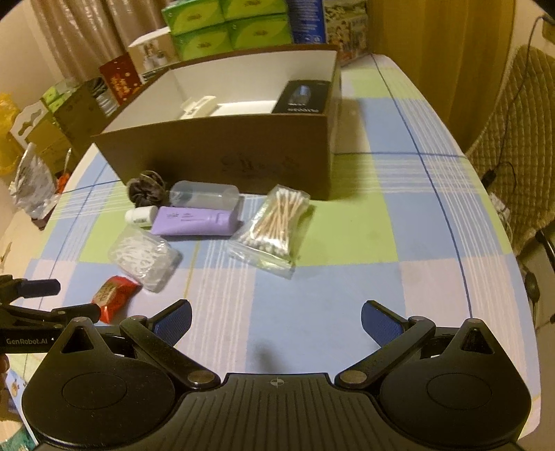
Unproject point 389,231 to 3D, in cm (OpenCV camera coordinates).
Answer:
(12.3, -0.9, 26.5)

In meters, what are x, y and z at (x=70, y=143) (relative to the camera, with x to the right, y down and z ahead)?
(-0.961, -0.449, 0.859)

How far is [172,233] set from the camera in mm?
291

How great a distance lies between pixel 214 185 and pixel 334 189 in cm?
14.6

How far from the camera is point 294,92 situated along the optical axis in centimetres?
36.8

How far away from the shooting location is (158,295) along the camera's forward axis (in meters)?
0.27

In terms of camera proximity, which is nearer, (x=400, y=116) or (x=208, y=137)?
(x=208, y=137)

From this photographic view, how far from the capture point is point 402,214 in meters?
0.27

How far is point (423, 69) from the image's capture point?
0.55 meters

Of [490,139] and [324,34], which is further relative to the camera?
[490,139]

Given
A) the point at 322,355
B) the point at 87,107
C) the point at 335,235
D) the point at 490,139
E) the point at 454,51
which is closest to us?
the point at 322,355

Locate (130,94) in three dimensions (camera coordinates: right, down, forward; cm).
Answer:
(-39.8, -39.5, 54.1)

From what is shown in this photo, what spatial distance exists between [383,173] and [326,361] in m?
0.24

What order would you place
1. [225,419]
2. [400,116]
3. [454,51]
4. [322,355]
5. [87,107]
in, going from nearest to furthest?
[225,419] < [322,355] < [400,116] < [454,51] < [87,107]

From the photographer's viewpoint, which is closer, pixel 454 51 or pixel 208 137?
pixel 208 137

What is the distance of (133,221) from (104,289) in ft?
0.34

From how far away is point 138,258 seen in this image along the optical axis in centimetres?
26.6

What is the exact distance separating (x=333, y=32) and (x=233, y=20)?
0.21 m

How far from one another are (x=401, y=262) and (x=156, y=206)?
0.30 metres

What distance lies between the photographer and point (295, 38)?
45.3cm

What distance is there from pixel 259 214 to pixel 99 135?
0.861 ft

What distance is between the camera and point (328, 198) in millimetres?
299

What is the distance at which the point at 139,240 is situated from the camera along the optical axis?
27.9cm
